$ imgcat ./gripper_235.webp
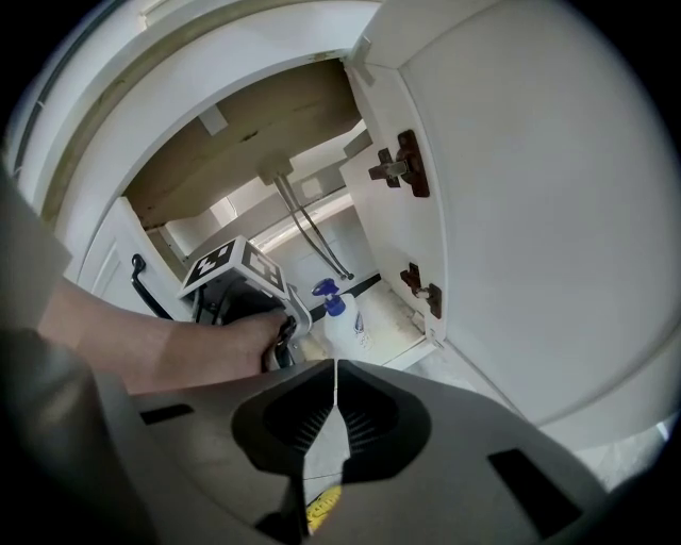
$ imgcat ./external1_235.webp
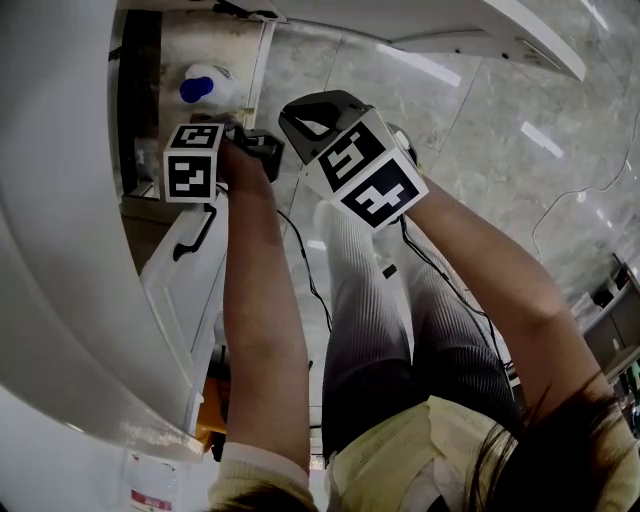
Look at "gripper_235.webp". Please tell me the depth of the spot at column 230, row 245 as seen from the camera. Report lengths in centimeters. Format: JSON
{"result_cm": 13.8}
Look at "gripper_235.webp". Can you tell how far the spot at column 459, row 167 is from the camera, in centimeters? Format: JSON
{"result_cm": 8.7}
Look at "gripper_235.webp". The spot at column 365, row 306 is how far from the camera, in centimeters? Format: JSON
{"result_cm": 43.8}
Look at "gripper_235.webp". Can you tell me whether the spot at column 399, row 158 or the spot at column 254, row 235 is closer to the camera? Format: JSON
{"result": "spot at column 399, row 158"}
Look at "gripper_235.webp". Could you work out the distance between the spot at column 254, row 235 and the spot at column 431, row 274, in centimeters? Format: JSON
{"result_cm": 52.0}
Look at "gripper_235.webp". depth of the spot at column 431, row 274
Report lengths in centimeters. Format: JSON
{"result_cm": 19.1}
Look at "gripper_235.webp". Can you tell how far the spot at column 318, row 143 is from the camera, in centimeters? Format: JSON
{"result_cm": 33.2}
